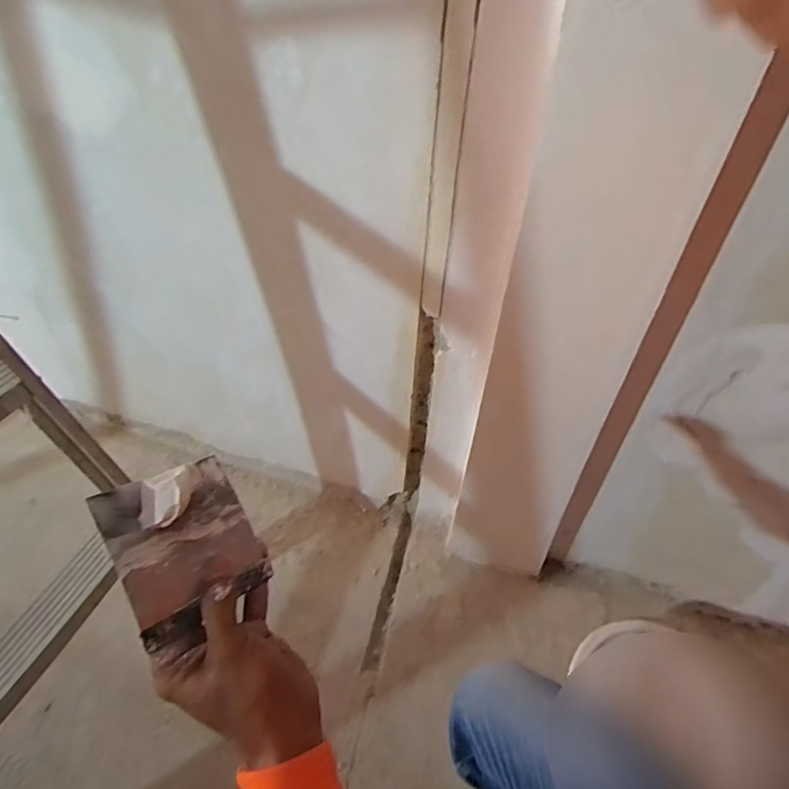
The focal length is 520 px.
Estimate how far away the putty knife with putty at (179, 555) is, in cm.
36.4
